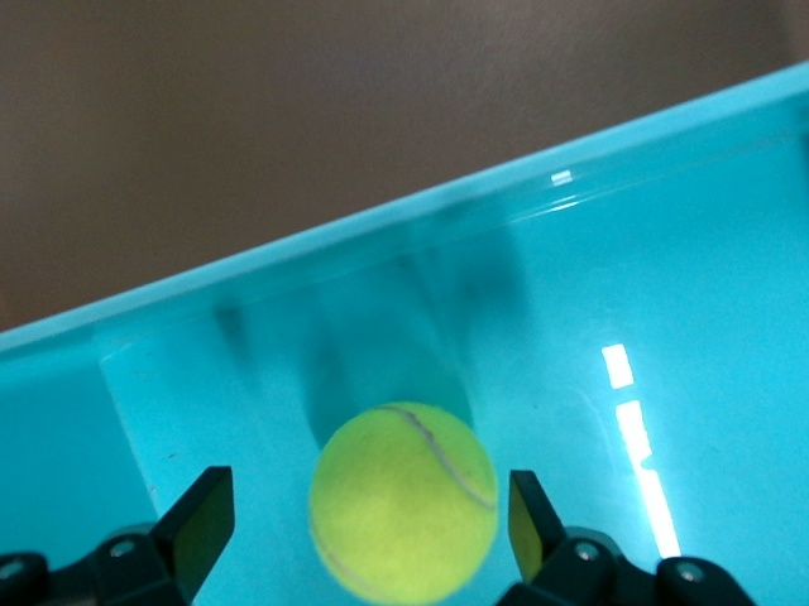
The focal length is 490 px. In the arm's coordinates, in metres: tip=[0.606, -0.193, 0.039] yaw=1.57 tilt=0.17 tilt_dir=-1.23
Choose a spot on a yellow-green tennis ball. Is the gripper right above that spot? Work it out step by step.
Yellow-green tennis ball: pixel (402, 498)
Spot straight below the gripper: (375, 482)
Gap right in the image ≈ 0.013 m
Gap up in the image ≈ 0.010 m (measured in the arm's xy plane; from this camera angle, the point appears below the landing spot)
Image right, in the arm's axes = (cos(yaw), sin(yaw)) = (cos(1.57), sin(1.57)) = (0.001, 1.000)
Image up, in the arm's axes = (-sin(yaw), cos(yaw)) = (-1.000, 0.001)
Move = gap right × image right + gap up × image up = 0.013 × (0.001, 1.000) + 0.010 × (-1.000, 0.001) = (-0.010, 0.013) m
New position = tip + move = (0.606, -0.193) + (-0.010, 0.013) = (0.596, -0.180) m
Length of the move = √((-0.010)² + 0.013²) = 0.016 m
Lined up (within 0.02 m)? 0.016 < 0.02, so yes
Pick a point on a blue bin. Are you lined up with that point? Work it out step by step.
Blue bin: pixel (597, 296)
Spot straight below the gripper: (375, 482)
Gap right in the image ≈ 0.076 m
Gap up in the image ≈ 0.059 m
Image right, in the arm's axes = (cos(yaw), sin(yaw)) = (cos(1.57), sin(1.57)) = (0.001, 1.000)
Image up, in the arm's axes = (-sin(yaw), cos(yaw)) = (-1.000, 0.001)
Move = gap right × image right + gap up × image up = 0.076 × (0.001, 1.000) + 0.059 × (-1.000, 0.001) = (-0.059, 0.076) m
New position = tip + move = (0.606, -0.193) + (-0.059, 0.076) = (0.547, -0.117) m
Length of the move = √((-0.059)² + 0.076²) = 0.096 m
Lined up (within 0.02 m)? 0.096 ≥ 0.02, so no
